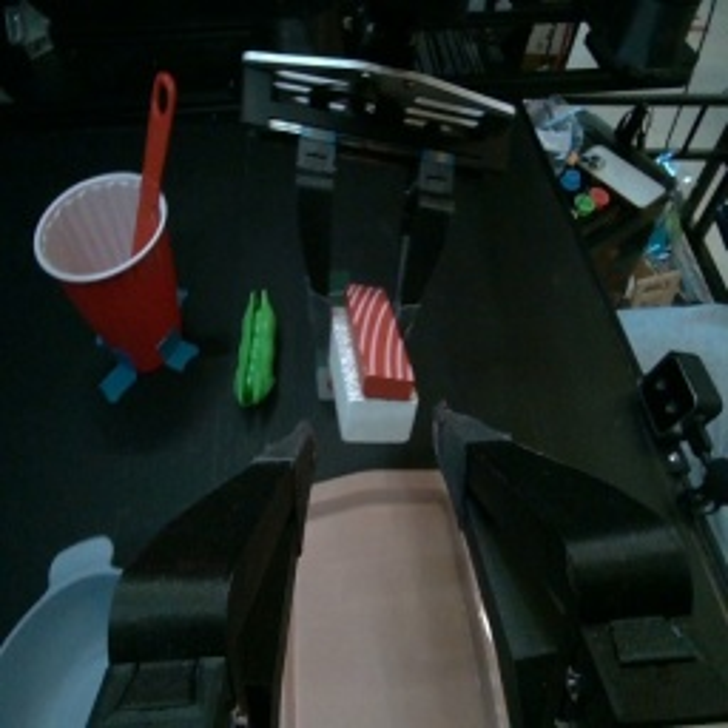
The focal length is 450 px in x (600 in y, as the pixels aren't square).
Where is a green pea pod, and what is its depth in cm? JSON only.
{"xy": [254, 382], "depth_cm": 39.0}
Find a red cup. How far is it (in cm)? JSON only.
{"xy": [83, 240], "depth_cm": 37.8}
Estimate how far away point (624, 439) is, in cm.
40.0
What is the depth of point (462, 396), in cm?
41.8
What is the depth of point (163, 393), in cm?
40.9
